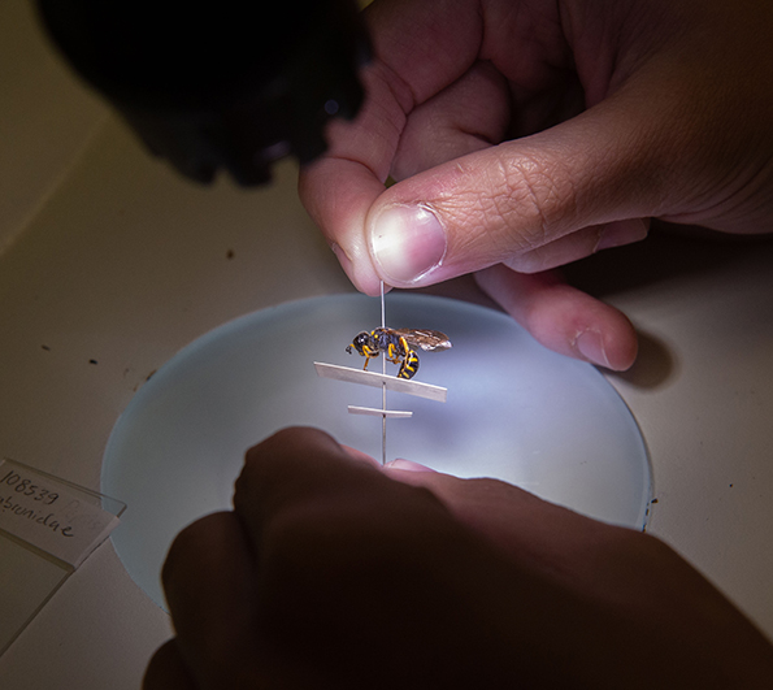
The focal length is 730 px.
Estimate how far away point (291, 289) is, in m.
0.166
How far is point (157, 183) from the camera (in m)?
0.190
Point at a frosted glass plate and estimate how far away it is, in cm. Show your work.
Position in the image: (452, 437)
Opposite edges: (113, 429), (624, 406)
Apparent span = √((624 − 113)² + (429 − 406)²) = 512 px
Actual span ≈ 9.4 cm
Distance = focal length × actual span ÷ apparent span = 730 × 9.4 ÷ 512 = 13.4 cm
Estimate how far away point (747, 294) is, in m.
0.151
